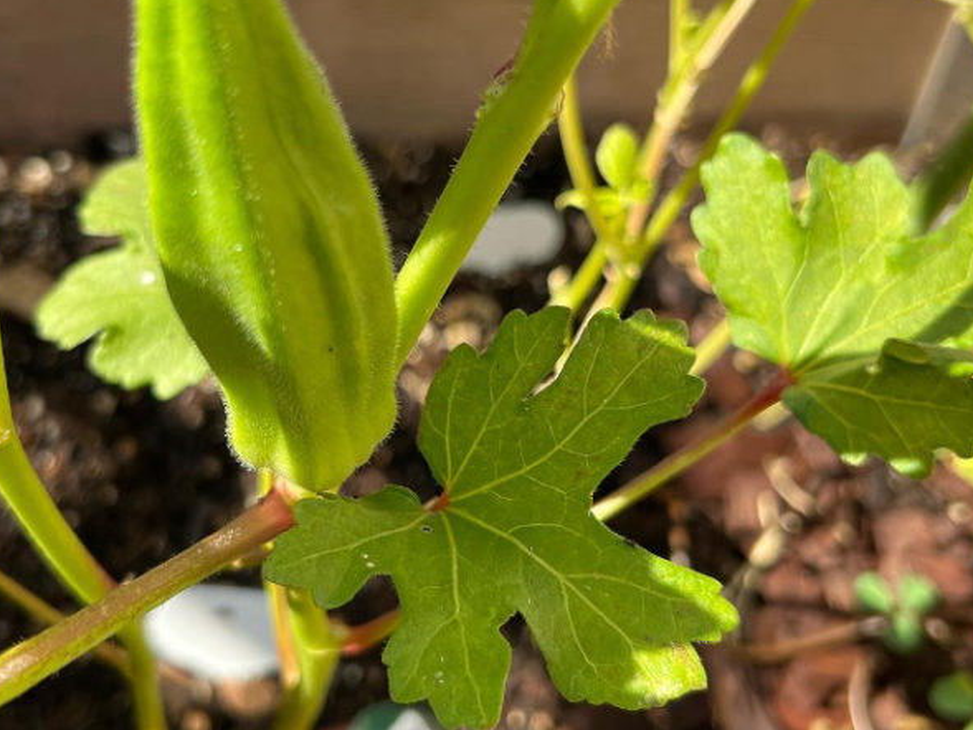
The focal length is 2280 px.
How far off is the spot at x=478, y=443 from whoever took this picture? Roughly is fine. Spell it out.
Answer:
Thirty-two centimetres.
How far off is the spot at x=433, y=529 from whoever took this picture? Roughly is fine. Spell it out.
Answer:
Thirty-two centimetres.
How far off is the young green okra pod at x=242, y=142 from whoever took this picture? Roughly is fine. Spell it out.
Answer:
Twenty-nine centimetres.
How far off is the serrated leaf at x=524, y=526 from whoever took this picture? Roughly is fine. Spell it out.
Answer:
Thirty-two centimetres.
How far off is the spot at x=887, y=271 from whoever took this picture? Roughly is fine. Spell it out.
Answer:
Thirty-five centimetres.
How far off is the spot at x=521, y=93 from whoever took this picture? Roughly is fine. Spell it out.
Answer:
Twenty-seven centimetres.
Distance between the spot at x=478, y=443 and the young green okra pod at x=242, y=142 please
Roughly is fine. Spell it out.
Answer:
Six centimetres.
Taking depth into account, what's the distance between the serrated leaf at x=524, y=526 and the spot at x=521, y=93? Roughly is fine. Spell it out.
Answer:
Seven centimetres.
